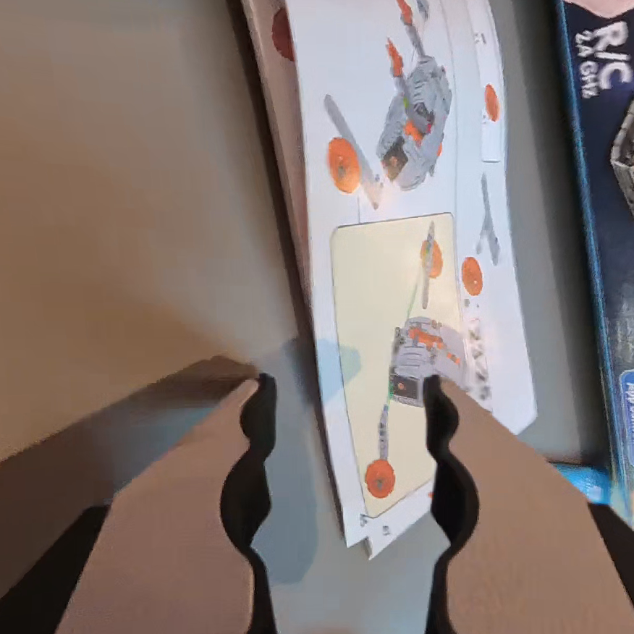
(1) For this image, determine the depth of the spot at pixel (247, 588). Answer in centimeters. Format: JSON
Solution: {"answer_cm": 7}
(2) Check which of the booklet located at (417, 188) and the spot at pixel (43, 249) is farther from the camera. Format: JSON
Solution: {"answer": "booklet located at (417, 188)"}
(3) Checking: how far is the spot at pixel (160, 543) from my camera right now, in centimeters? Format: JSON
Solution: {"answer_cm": 8}
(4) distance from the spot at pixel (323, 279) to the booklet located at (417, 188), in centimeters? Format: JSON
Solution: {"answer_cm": 6}
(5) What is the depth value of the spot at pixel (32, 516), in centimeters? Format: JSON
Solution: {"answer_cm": 11}
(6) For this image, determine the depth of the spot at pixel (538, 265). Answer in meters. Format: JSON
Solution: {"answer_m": 0.27}
